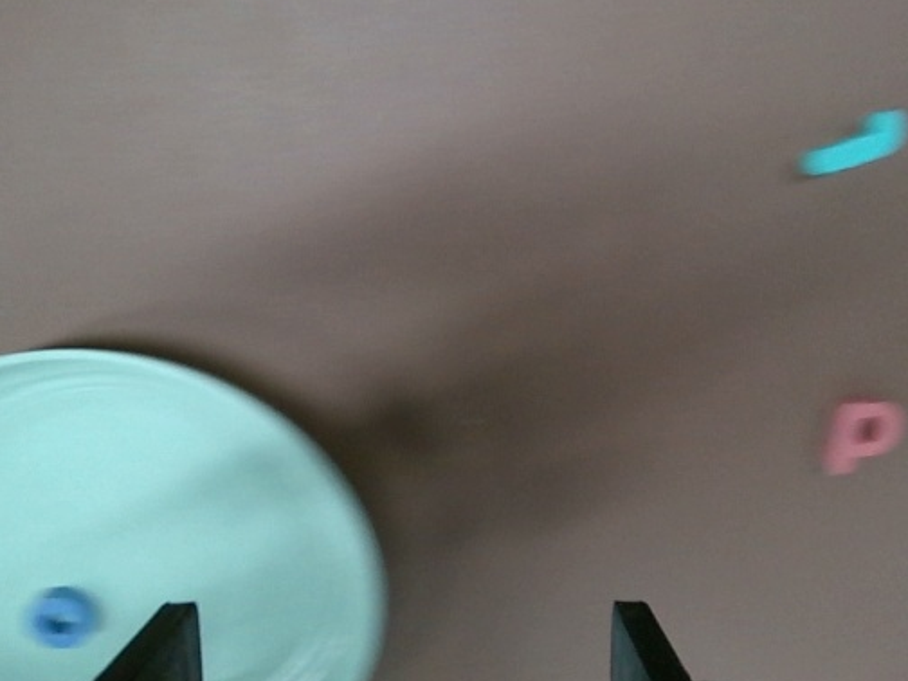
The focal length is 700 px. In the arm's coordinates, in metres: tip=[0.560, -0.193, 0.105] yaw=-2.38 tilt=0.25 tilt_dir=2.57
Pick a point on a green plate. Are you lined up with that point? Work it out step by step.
Green plate: pixel (125, 480)
Where the gripper would land: (407, 423)
Gap right in the image: about -0.106 m
Gap up in the image: about -0.014 m
Image right, in the arm's axes = (cos(yaw), sin(yaw)) = (cos(-2.38), sin(-2.38)) = (-0.724, -0.690)
Image up, in the arm's axes = (-sin(yaw), cos(yaw)) = (0.690, -0.724)
Move = gap right * image right + gap up * image up = -0.106 * (-0.724, -0.690) + (-0.014) * (0.690, -0.724) = (0.067, 0.083) m
New position = tip + move = (0.560, -0.193) + (0.067, 0.083) = (0.627, -0.110) m
Distance to move = sqrt(0.067^2 + 0.083^2) = 0.107 m
Lined up (within 0.02 m)? 0.107 >= 0.02, so no
